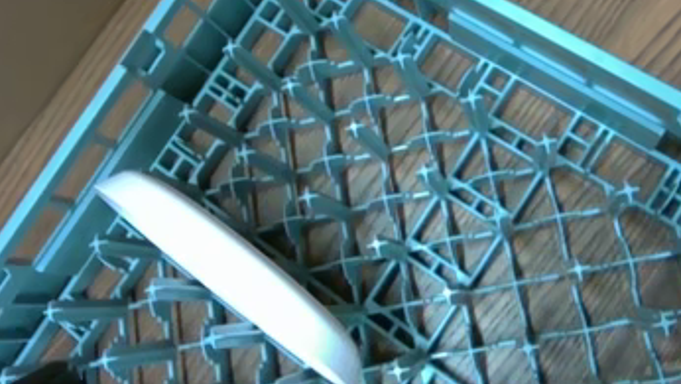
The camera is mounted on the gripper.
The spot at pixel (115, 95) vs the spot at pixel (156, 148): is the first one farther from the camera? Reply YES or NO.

NO

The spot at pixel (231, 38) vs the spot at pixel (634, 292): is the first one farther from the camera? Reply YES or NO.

YES

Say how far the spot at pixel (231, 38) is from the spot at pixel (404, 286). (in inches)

around 9.5 inches

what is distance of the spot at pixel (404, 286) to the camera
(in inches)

around 18.0 inches

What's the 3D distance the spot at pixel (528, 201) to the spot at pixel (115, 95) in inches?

around 11.7 inches

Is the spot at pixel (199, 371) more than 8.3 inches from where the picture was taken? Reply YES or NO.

YES

